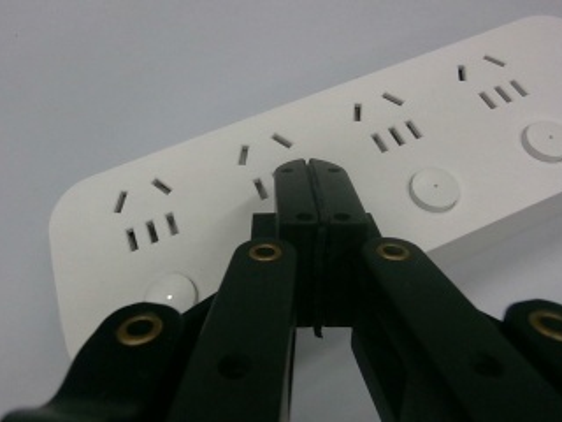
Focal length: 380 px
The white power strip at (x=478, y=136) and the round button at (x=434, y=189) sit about 27 mm from each other.
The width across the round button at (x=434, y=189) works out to 15 mm.
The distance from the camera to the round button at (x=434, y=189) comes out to 117 mm.
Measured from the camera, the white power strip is 126 mm away.
